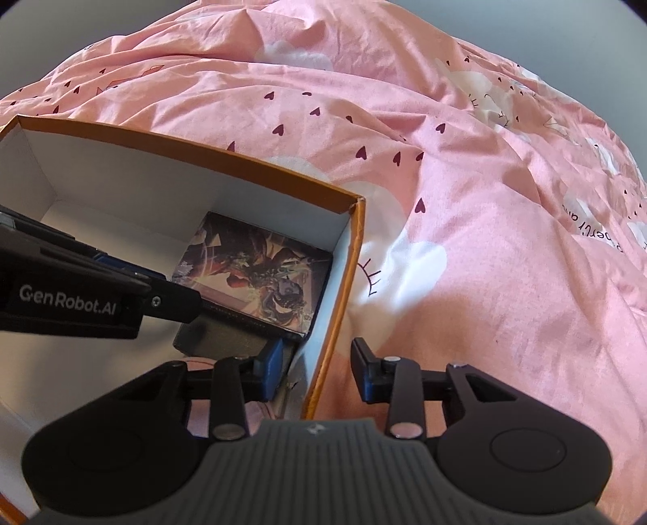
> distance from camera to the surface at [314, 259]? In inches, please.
Looks like 7.3 inches.
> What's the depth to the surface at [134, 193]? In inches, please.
It's about 7.4 inches away.
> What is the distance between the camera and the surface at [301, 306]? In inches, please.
Somewhere near 6.8 inches.
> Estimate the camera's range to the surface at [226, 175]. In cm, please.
That's 15.4 centimetres.
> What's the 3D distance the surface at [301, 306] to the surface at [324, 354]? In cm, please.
The distance is about 6.4 centimetres.
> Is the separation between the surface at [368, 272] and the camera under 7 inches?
Nope
